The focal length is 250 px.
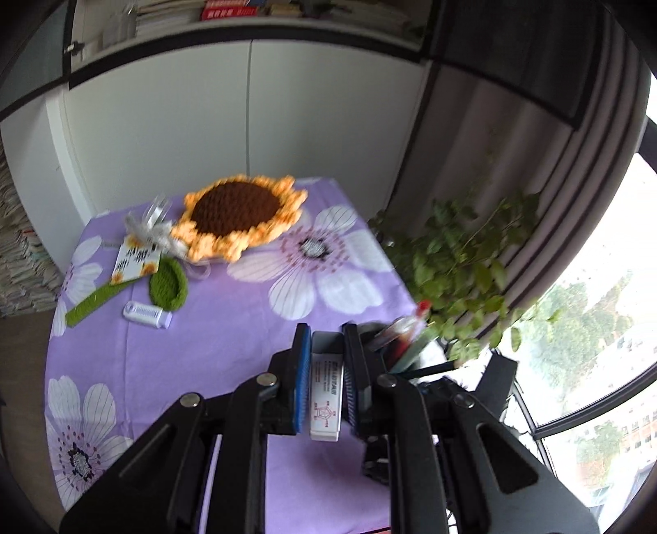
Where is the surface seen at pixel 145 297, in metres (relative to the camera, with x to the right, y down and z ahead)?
(-0.259, 0.041, 0.283)

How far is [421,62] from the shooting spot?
1.814 ft

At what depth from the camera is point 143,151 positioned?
470mm

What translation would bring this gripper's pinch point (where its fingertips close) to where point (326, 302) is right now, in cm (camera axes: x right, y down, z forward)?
(-0.4, 1.0, 20.2)

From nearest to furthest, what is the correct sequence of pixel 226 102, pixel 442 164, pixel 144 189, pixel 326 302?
pixel 326 302 < pixel 226 102 < pixel 144 189 < pixel 442 164

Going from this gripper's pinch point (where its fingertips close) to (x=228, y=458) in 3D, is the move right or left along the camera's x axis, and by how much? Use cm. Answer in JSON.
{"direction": "left", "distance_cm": 2.4}

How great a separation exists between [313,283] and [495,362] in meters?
0.252

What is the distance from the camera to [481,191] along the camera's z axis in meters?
0.593

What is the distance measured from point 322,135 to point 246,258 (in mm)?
490

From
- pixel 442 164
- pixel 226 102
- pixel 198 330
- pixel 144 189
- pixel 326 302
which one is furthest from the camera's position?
pixel 442 164

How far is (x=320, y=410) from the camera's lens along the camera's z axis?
10.8cm

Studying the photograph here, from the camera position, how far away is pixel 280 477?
18.3 centimetres

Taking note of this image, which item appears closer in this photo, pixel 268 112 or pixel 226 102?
pixel 226 102

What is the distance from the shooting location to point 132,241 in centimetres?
30.8

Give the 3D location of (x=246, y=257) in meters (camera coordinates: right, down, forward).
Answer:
(-0.124, -0.017, 0.361)

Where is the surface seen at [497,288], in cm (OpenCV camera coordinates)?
(47.6, 5.6, 60.3)

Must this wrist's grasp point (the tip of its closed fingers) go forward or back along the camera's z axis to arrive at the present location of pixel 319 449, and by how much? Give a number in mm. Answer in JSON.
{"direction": "forward", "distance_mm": 79}

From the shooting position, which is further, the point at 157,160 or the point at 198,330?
the point at 157,160

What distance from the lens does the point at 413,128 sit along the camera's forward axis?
29.58 inches

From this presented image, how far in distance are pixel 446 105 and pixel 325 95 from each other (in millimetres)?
397

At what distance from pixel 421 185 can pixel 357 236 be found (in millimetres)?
562

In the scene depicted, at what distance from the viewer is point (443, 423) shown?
0.213 ft

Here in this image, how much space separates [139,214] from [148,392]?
350 millimetres

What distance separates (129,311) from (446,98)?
3.114 ft

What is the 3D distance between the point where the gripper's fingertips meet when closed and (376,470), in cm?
13.3

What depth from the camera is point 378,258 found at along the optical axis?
15.70 inches

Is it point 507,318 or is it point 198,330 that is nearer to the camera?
point 198,330
